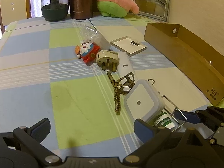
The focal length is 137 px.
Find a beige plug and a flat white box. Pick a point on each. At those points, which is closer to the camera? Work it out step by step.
Beige plug: pixel (107, 58), depth ≈ 29.6 cm
Flat white box: pixel (128, 45), depth ≈ 40.2 cm
Depths: 29.6 < 40.2
Answer: beige plug
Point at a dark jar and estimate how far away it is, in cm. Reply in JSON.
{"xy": [55, 3], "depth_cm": 49.4}
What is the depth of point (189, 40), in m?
0.435
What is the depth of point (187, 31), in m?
0.429
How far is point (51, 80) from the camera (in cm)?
28.4
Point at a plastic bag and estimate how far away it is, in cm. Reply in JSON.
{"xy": [94, 37], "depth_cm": 31.0}
